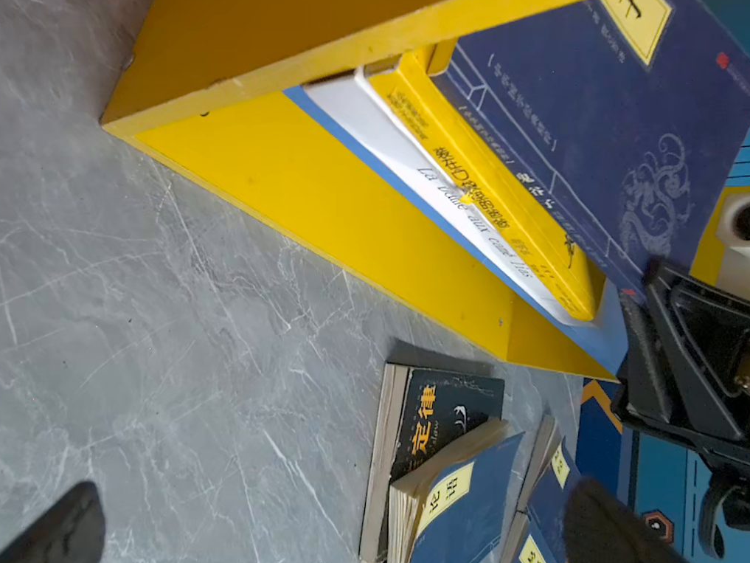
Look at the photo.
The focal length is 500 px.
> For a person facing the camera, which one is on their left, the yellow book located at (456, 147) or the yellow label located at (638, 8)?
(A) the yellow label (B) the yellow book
A
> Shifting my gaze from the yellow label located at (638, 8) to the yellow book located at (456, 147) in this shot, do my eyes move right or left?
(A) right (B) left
B
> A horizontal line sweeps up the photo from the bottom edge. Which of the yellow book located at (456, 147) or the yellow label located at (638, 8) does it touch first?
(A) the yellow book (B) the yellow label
A
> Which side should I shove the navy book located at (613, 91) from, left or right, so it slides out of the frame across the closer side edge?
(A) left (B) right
A
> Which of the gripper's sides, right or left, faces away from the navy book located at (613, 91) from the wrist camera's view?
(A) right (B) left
B
